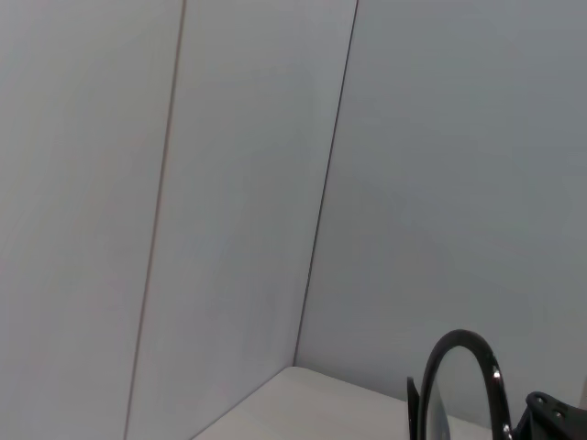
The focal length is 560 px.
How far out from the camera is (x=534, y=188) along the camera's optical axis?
2.373ft

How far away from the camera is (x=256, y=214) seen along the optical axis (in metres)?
0.615

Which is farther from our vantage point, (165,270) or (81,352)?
(165,270)

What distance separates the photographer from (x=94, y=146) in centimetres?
36.7

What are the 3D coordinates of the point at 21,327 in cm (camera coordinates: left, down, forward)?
(16.3, 6.5, 34.6)

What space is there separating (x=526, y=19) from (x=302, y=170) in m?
0.338

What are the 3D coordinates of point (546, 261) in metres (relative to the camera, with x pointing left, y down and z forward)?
(-0.333, 0.050, 0.725)

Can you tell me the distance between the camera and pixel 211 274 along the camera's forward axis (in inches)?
21.70

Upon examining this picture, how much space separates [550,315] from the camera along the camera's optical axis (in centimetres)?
72.7

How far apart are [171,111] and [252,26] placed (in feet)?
0.453

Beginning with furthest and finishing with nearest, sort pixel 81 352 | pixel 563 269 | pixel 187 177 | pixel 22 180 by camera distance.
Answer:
pixel 563 269, pixel 187 177, pixel 81 352, pixel 22 180

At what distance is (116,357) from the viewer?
43.9 cm

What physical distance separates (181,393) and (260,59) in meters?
0.335

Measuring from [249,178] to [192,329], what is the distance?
0.164 metres

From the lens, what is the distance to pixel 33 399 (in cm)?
36.8

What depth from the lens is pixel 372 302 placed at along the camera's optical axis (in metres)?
0.807

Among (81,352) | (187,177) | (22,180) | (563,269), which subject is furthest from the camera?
(563,269)

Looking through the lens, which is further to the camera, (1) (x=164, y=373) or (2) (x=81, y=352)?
(1) (x=164, y=373)

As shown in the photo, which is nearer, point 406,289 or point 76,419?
point 76,419

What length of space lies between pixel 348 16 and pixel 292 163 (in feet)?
0.738

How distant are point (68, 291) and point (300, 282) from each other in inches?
18.19

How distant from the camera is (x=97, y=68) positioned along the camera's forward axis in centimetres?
35.4

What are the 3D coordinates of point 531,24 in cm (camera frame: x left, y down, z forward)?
(-30.6, -24.9, 70.7)
